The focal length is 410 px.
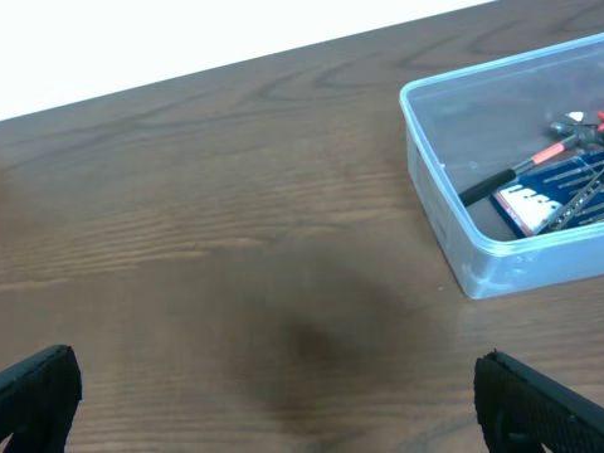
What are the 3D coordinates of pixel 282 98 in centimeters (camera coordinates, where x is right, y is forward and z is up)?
(-2.7, 55.5, 17.4)

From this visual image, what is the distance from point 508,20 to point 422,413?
536 millimetres

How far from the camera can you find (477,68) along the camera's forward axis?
360 millimetres

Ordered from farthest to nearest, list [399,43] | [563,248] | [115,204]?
[399,43] → [115,204] → [563,248]

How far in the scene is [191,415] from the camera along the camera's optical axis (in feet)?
1.066

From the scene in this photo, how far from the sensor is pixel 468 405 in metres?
0.300

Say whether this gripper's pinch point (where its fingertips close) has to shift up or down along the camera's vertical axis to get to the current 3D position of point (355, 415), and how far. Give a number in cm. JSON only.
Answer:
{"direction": "down", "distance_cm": 10.8}

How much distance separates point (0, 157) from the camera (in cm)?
59.0

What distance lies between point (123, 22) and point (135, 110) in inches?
4.79

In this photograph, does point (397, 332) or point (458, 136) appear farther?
point (458, 136)

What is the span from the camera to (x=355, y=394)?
1.036 ft

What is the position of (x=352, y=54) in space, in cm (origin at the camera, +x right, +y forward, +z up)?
(7.2, 58.6, 24.5)

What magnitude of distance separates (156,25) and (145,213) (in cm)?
29.3

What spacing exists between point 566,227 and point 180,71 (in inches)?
21.88

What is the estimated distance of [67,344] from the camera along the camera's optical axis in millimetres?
382

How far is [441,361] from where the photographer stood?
0.321 m

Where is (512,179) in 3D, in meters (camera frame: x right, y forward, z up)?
(0.189, 0.377, 0.042)

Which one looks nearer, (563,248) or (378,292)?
(563,248)

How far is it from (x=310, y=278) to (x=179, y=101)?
367mm

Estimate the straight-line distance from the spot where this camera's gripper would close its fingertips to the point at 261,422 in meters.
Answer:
0.250

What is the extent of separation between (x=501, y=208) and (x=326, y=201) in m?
0.165

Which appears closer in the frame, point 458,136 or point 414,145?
point 414,145

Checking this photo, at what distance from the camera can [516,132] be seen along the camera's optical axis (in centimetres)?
42.8

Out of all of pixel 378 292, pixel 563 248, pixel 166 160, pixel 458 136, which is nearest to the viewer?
pixel 563 248

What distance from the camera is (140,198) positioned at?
19.10 inches

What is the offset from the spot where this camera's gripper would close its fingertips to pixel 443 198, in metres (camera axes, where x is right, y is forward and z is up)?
(0.109, 0.208, 0.054)

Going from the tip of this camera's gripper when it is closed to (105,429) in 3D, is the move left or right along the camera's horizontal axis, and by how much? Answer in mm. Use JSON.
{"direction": "left", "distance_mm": 157}
